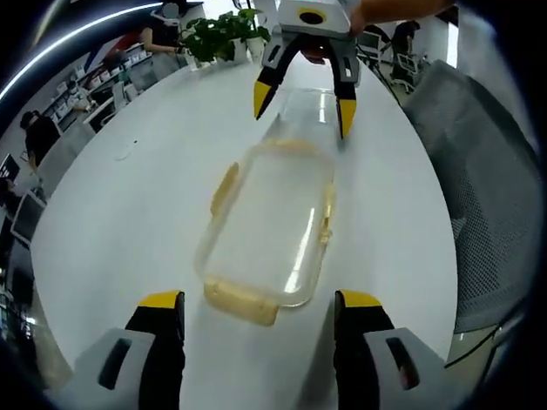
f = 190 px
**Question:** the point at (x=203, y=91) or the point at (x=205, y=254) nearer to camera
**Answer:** The point at (x=205, y=254) is nearer.

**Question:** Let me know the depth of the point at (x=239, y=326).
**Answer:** It's roughly 124 mm from the lens.

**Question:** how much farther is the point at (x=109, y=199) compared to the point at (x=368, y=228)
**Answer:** by 76 mm

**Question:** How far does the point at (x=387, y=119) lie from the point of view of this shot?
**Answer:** It's about 262 mm away.

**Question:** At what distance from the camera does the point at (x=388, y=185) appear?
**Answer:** The camera is 183 mm from the point at (x=388, y=185).

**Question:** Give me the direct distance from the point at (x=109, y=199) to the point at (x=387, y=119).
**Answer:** 523 mm or so.

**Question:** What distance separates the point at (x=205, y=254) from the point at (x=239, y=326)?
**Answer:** Roughly 75 mm in a straight line.

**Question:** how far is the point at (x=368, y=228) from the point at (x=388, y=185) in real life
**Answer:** Close to 66 mm.

